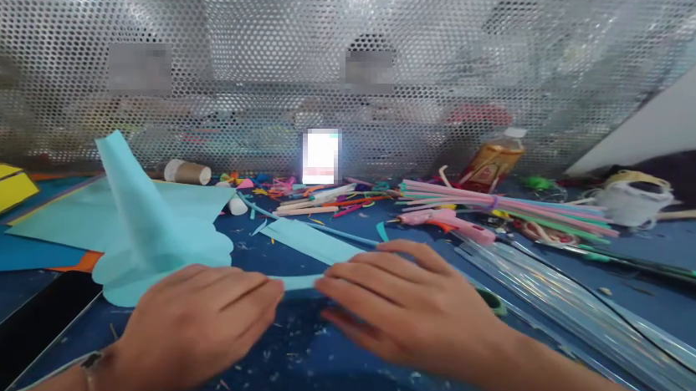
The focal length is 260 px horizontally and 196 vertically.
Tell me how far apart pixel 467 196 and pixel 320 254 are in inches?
12.26

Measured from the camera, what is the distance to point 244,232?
40.5 centimetres

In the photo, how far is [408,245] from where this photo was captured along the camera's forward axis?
25.0cm

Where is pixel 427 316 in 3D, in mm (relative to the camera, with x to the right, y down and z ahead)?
(50, 108, 206)

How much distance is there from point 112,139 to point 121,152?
1.8 cm

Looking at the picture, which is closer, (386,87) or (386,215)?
(386,215)

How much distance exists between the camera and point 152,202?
0.745 ft

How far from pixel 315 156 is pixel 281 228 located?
0.696 ft

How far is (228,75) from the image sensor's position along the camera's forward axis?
3.005 ft

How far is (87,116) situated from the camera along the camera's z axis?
0.70 metres

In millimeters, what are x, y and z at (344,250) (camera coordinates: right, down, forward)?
(-9, 108, 416)

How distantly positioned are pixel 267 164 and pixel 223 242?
330 millimetres

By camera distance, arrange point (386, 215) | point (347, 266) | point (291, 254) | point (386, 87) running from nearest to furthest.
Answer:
point (347, 266), point (291, 254), point (386, 215), point (386, 87)

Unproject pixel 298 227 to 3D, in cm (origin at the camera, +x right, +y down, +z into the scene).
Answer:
(-8.4, 7.1, 43.6)

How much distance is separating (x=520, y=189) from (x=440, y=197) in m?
0.25

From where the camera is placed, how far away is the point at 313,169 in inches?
21.12

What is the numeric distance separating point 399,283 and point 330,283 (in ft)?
0.17

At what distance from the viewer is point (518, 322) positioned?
367 millimetres

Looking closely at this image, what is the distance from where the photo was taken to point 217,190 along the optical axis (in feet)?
1.45

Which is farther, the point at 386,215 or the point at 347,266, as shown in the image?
the point at 386,215

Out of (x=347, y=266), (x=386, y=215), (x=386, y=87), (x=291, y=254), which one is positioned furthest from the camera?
(x=386, y=87)

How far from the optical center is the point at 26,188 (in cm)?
31.9
